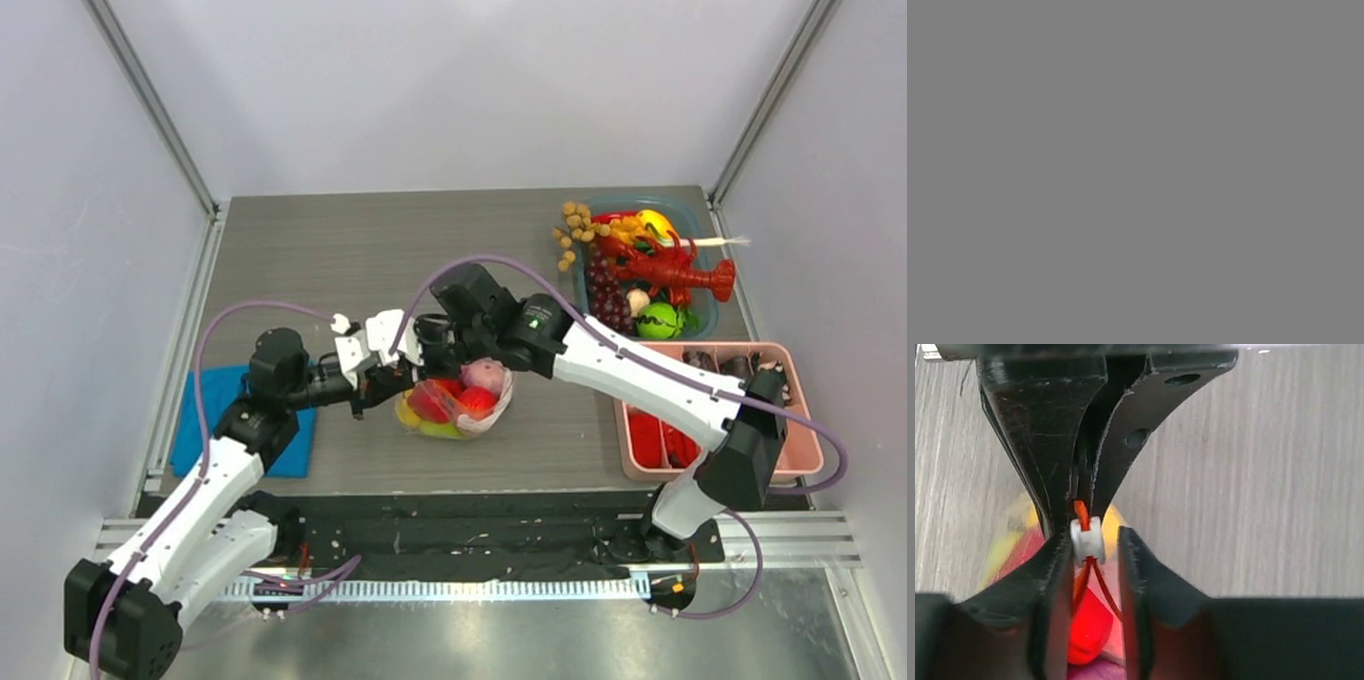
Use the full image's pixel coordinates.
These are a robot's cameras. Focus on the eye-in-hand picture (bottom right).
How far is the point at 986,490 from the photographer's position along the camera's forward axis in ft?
1.14

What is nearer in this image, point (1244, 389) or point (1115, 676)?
point (1115, 676)

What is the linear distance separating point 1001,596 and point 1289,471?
1.370 ft

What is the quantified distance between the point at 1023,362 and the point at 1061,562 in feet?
0.18

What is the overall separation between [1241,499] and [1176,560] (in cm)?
9.3

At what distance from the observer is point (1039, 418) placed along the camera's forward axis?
0.313 feet

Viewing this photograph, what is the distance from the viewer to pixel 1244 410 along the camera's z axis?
0.43 meters

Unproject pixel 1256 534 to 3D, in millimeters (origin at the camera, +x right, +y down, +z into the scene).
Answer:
(119, 23, 439)

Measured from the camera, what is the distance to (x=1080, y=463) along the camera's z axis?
0.13 m

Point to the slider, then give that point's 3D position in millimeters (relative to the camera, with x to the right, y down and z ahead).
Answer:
(1087, 539), at (-17, 9, 138)

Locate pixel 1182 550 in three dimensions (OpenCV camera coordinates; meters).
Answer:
(0.041, 0.037, 0.410)

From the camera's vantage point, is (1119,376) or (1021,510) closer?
(1119,376)

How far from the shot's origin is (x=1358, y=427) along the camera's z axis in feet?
1.58

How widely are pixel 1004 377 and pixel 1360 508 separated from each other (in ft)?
1.61

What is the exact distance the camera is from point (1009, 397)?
8.2 cm

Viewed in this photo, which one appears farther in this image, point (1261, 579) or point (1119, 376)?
point (1261, 579)

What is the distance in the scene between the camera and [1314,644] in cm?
3.5

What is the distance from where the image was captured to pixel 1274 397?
44.5 centimetres
